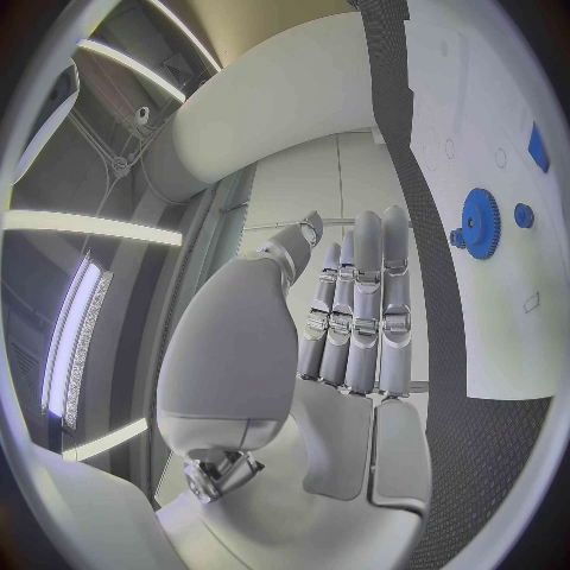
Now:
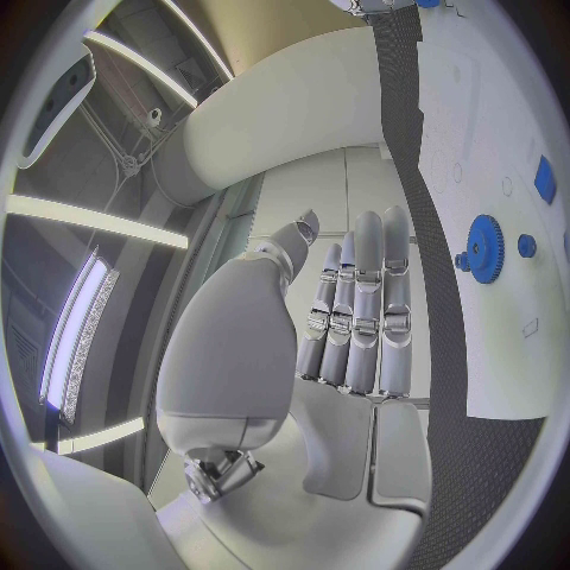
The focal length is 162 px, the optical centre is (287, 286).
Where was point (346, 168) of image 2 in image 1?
[338, 154]
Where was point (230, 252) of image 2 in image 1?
[225, 246]
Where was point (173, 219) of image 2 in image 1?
[166, 216]
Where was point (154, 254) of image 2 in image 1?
[149, 254]
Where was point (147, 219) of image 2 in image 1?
[140, 218]
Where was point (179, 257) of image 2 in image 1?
[174, 254]
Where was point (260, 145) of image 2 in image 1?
[251, 136]
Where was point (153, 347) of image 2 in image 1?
[152, 347]
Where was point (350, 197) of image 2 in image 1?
[344, 184]
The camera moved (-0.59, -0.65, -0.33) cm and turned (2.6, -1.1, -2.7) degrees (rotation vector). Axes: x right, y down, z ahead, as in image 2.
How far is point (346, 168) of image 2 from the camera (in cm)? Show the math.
In image 1: (338, 154)
Lens distortion: too large to triangulate
Estimated depth ~ 138.8 cm
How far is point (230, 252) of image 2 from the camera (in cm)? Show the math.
In image 1: (225, 246)
Lens distortion: too large to triangulate
Estimated depth ~ 203.2 cm
